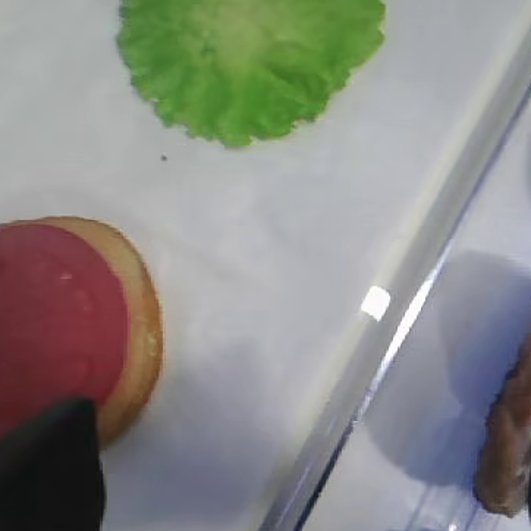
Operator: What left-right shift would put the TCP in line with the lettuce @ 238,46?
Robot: Left 35 millimetres.
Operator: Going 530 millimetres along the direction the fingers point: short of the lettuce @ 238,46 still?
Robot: No.
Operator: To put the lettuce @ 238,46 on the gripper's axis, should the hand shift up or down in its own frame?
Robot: Up.
